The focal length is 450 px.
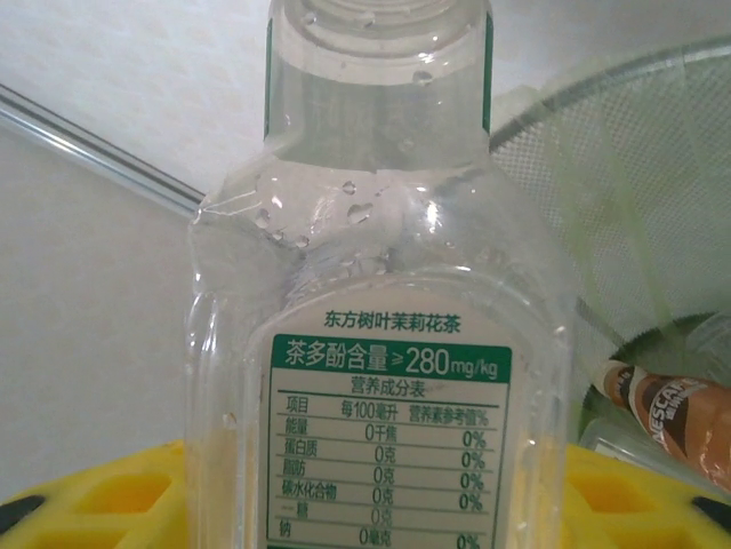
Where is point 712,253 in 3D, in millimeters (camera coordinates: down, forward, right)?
(-15, 274, 214)

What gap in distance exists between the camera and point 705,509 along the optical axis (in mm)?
61

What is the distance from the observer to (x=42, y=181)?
0.634m

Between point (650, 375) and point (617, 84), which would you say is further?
point (650, 375)

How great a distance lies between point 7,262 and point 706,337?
0.791 m

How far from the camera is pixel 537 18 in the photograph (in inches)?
13.95

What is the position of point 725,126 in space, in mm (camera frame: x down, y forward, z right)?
(-64, 187, 151)

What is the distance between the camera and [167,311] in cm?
73.7

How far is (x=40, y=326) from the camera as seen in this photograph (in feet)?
1.999

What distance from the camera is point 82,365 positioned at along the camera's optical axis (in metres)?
0.638

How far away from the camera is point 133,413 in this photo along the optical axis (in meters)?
0.677

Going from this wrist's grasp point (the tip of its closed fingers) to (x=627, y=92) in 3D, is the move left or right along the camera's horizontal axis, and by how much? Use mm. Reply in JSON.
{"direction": "right", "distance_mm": 112}

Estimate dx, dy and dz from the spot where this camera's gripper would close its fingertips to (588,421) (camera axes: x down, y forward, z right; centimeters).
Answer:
(8.9, 29.8, 19.5)

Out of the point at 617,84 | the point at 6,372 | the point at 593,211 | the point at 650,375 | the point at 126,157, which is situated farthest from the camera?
the point at 126,157

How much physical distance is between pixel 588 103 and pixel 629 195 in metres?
0.070

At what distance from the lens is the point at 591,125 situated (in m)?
0.210

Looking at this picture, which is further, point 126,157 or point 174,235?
point 174,235

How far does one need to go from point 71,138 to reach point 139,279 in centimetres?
22.4

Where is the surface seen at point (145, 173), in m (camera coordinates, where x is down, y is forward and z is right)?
(-0.167, 0.710, -0.349)

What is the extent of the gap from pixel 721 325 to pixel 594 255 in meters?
0.155

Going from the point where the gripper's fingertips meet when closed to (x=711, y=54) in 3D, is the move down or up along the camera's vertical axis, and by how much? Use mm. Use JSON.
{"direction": "up", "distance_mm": 119}

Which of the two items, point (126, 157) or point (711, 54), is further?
point (126, 157)

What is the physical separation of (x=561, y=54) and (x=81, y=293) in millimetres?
674

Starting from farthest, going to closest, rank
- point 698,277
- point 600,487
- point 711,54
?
point 698,277 > point 711,54 > point 600,487

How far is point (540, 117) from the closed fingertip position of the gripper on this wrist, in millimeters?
184

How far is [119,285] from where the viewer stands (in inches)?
27.13

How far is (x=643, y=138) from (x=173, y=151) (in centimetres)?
62.0
